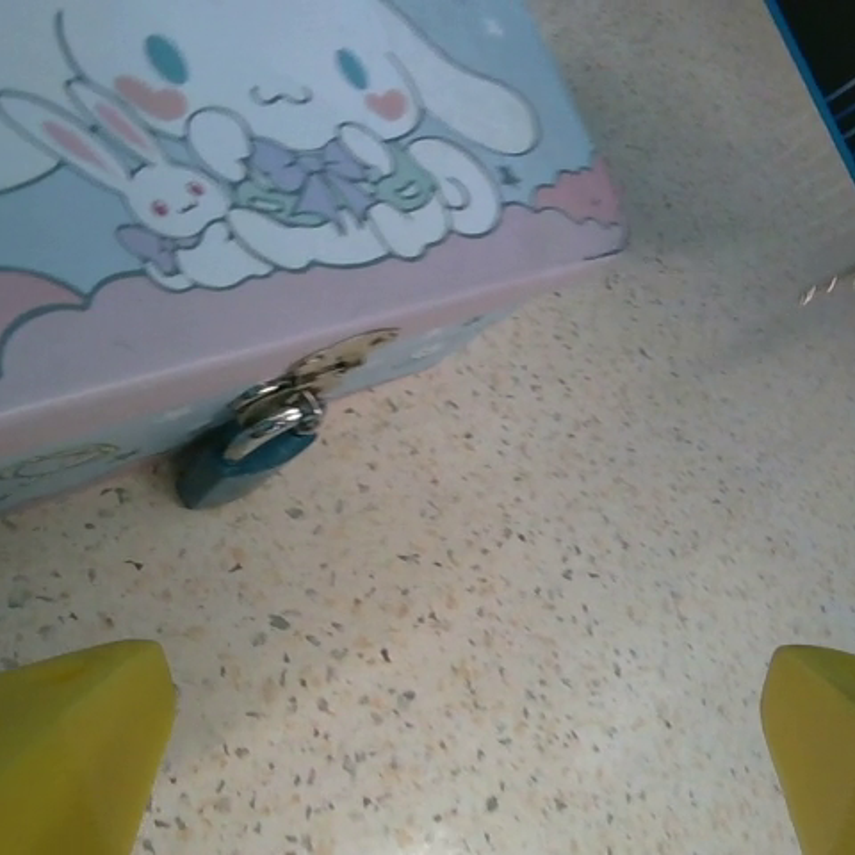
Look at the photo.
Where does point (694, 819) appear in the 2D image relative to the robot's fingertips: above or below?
below
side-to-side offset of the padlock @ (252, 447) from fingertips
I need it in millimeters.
left: 42
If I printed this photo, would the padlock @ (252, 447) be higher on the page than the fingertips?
yes
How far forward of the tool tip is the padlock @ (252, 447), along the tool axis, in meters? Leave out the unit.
0.050
